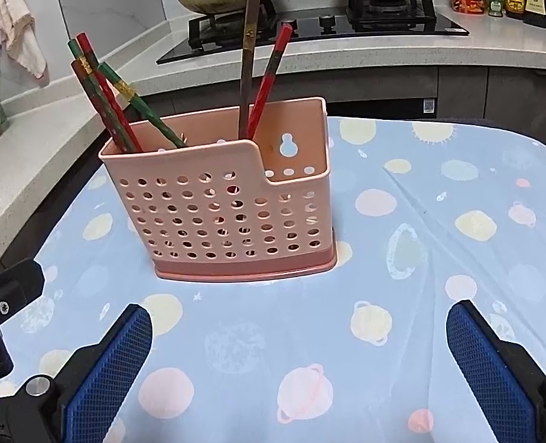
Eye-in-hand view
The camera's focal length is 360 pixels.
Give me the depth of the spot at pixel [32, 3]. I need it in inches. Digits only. 24.5
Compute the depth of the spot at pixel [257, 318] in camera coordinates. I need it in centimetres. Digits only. 30.8
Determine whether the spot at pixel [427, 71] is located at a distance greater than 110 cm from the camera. no
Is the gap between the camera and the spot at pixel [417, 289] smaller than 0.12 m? no
